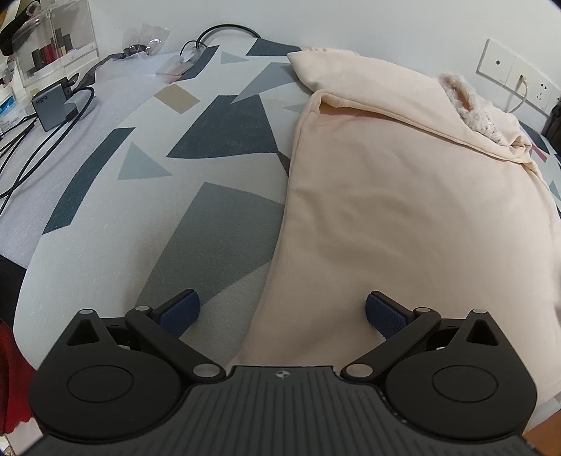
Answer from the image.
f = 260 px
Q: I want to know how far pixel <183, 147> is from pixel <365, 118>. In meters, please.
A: 0.192 m
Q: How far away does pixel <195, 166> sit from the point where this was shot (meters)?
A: 0.212 m
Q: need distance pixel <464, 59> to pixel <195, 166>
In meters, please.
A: 0.563 m
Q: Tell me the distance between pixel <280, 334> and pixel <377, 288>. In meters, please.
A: 0.067 m
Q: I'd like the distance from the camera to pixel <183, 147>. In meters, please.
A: 0.228 m
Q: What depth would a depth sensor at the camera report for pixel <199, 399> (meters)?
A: 0.050 m
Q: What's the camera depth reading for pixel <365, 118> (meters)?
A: 0.256 m
